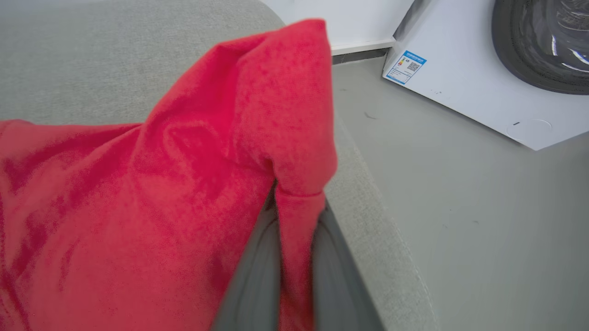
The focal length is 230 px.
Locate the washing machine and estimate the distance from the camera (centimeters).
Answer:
(460, 69), 58.6 centimeters

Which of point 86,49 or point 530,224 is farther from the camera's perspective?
point 530,224

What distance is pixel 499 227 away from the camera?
0.570 m

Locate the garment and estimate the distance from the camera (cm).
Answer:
(183, 183), 14.3 cm

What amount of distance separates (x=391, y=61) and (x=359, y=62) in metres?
0.106

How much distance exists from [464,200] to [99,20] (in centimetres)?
78.5

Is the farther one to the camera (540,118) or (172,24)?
(540,118)

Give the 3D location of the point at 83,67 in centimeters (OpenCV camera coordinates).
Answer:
(-18.3, -8.3, 18.7)

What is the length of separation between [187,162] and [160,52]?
139mm

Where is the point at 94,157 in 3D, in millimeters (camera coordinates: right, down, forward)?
(-125, -4, 138)

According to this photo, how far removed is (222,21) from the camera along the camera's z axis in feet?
0.824

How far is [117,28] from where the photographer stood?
21.5 centimetres

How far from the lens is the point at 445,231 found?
537 mm

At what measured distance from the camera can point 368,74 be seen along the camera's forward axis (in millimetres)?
716

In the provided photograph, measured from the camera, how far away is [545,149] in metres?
0.715

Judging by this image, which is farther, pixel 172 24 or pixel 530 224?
pixel 530 224

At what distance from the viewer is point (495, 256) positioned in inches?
20.94

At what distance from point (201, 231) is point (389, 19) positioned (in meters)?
0.745

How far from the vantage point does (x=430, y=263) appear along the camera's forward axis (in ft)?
1.616
